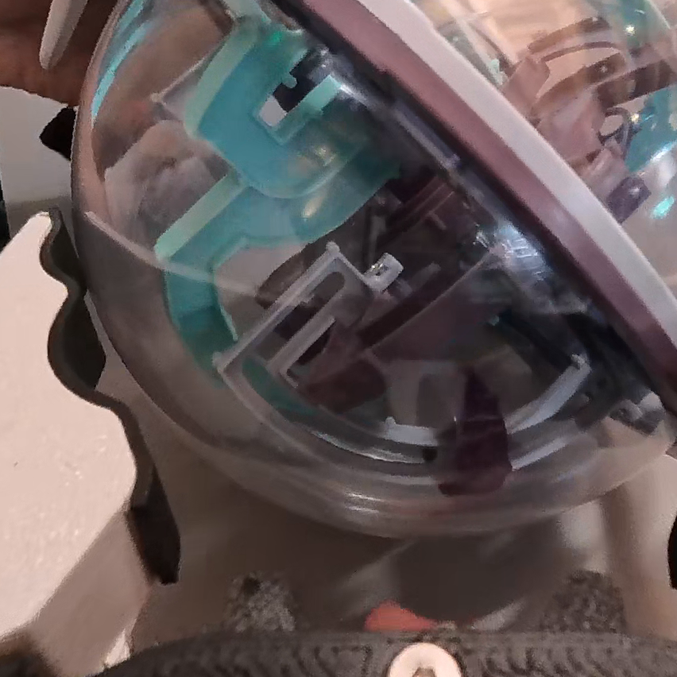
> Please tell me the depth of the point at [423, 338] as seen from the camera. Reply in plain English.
The point at [423, 338] lies at roughly 9.5cm from the camera.
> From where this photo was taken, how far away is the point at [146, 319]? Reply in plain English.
By my estimate, the point at [146, 319] is 11.3cm from the camera.
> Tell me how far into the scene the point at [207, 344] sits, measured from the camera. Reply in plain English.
The depth of the point at [207, 344] is 10.8cm.
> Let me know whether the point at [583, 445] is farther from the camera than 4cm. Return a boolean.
True
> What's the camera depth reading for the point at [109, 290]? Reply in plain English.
The estimated depth of the point at [109, 290] from the camera is 11.7cm.
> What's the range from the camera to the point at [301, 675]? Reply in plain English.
In this image, the depth of the point at [301, 675] is roughly 5.6cm.
